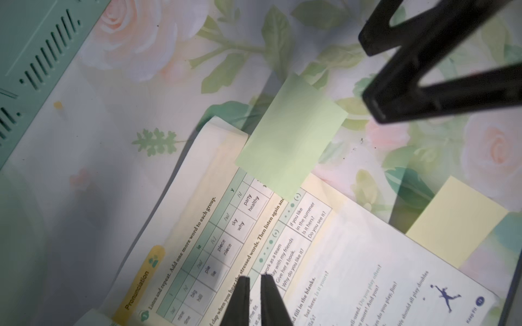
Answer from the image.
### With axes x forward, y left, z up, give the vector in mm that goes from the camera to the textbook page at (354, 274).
(143, -76, -78)

